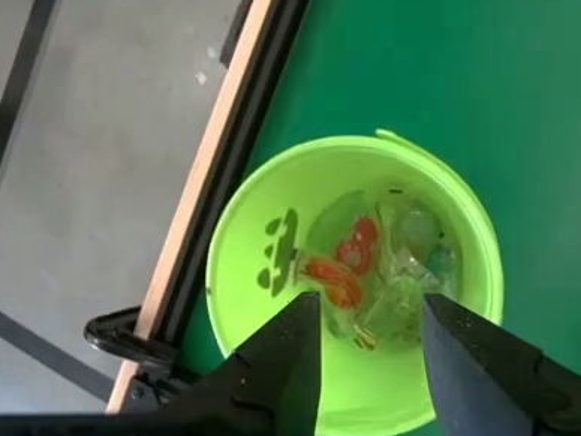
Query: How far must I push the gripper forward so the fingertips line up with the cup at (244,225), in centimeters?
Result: About 15.6 cm
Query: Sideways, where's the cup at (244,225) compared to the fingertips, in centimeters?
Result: 5.7 cm to the left
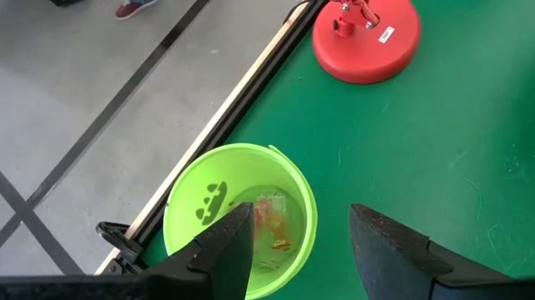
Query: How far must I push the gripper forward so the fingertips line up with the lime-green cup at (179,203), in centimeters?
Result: About 17.7 cm
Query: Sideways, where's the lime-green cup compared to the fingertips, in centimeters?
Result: 11.2 cm to the left
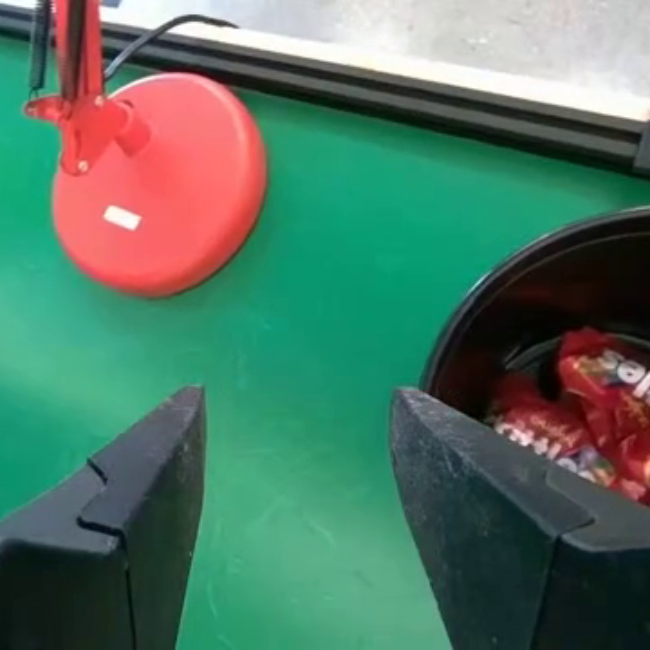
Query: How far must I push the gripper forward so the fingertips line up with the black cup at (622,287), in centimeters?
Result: About 12.9 cm
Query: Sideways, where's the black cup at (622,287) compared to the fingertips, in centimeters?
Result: 13.6 cm to the right
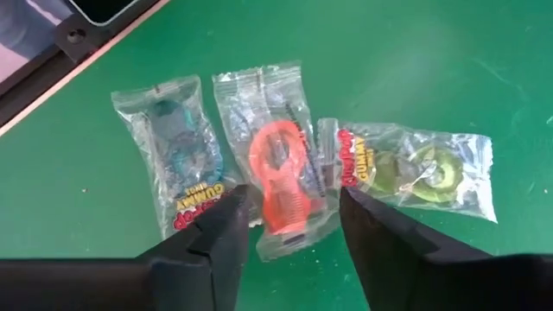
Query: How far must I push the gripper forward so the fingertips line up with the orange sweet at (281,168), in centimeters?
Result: About 1.1 cm
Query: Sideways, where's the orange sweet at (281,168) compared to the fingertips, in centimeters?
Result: 0.8 cm to the left
